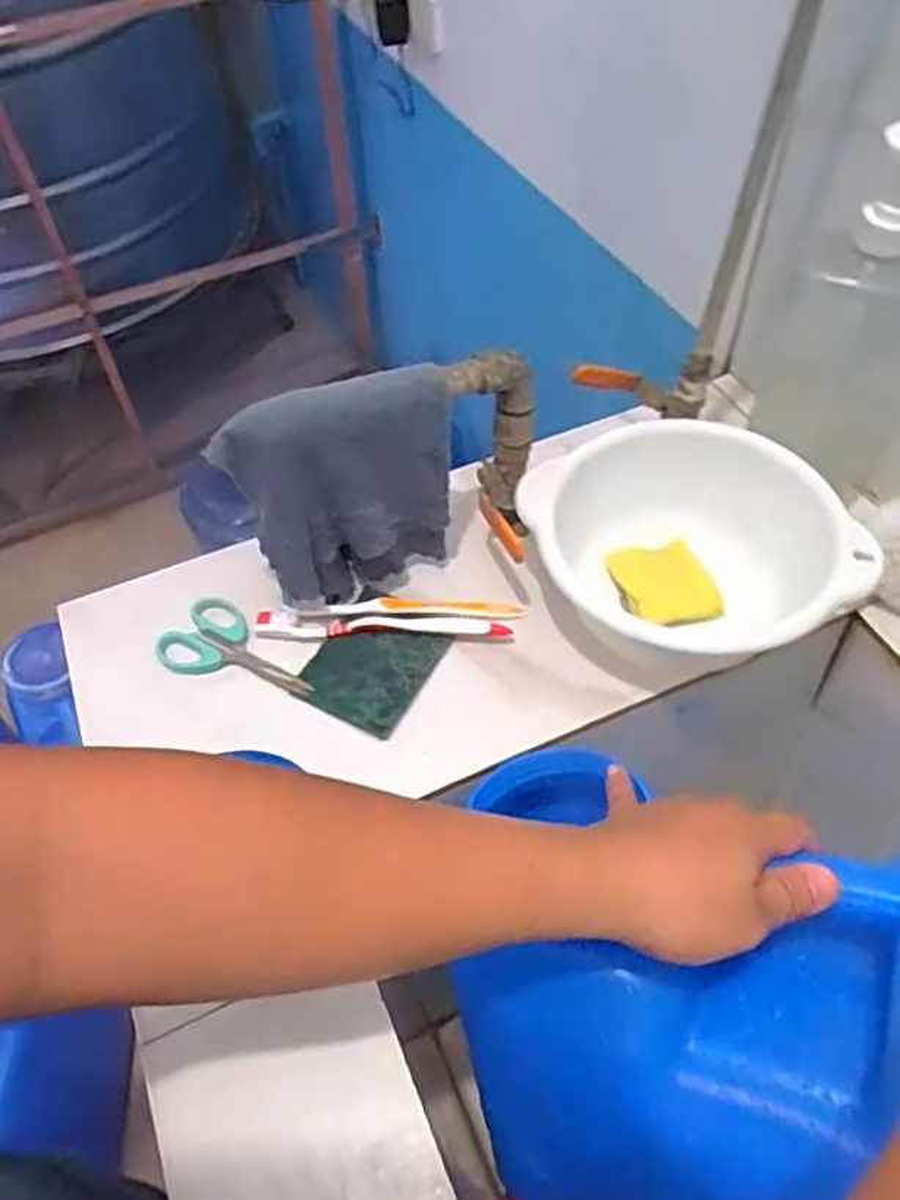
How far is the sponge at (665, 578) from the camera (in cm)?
60.2
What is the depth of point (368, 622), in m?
0.592
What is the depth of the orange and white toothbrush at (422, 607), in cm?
60.8
